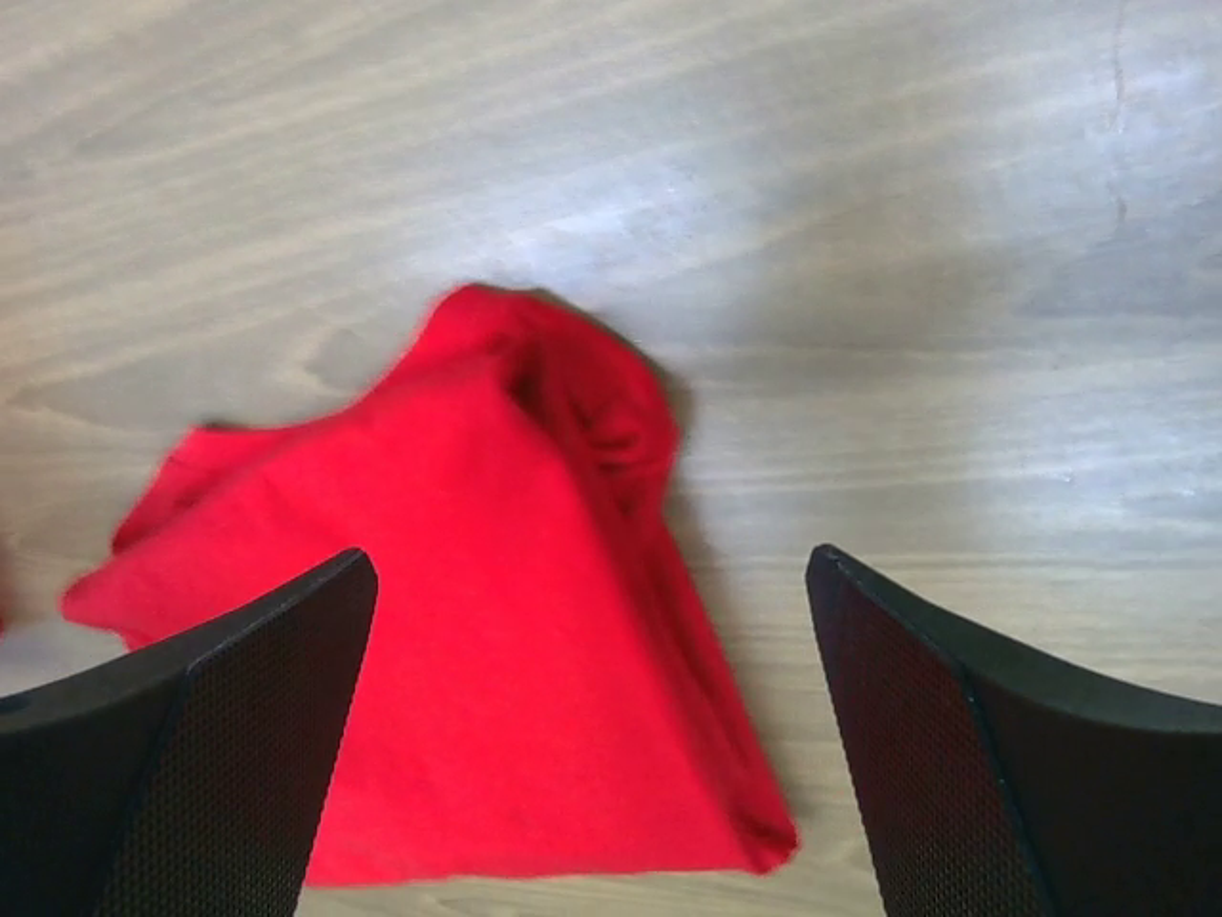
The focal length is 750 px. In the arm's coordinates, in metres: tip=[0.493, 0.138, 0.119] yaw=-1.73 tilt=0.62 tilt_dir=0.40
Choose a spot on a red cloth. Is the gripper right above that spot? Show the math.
Red cloth: at (548, 725)
Spot straight below the gripper: (707, 423)
Offset right in the image ~ -0.045 m
Offset up in the image ~ -0.106 m
Image right, in the arm's axes = (cos(yaw), sin(yaw)) = (cos(-1.73), sin(-1.73)) = (-0.159, -0.987)
Image up, in the arm's axes = (-sin(yaw), cos(yaw)) = (0.987, -0.159)
Move = offset right * image right + offset up * image up = -0.045 * (-0.159, -0.987) + (-0.106) * (0.987, -0.159) = (-0.097, 0.061) m
Target = tip + move = (0.493, 0.138) + (-0.097, 0.061) = (0.396, 0.199) m
Length of the move = sqrt((-0.097)**2 + 0.061**2) = 0.115 m
Lined up (within 0.02 m)? 0.115 >= 0.02, so no
